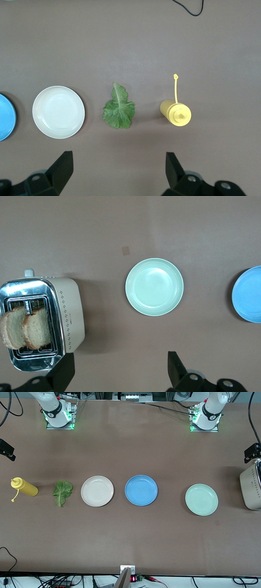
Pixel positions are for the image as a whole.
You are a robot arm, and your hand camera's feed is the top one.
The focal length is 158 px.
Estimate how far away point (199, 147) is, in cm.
60.0
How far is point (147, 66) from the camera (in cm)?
58.3
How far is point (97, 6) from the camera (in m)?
0.57
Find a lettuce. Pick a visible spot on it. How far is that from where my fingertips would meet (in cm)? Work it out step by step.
Where the fingertips would meet: pixel (120, 156), depth ~ 16.4 cm
Lettuce: pixel (118, 109), depth ~ 58.0 cm
Forward = object depth - fingertip depth = 58.0 - 16.4 = 41.6 cm
Right of the fingertips ~ -3.7 cm
Down from the fingertips ~ -2.0 cm
Total distance = sqrt(forward**2 + right**2 + down**2) = sqrt(41.6**2 + (-3.7)**2 + (-2.0)**2) = 41.8 cm
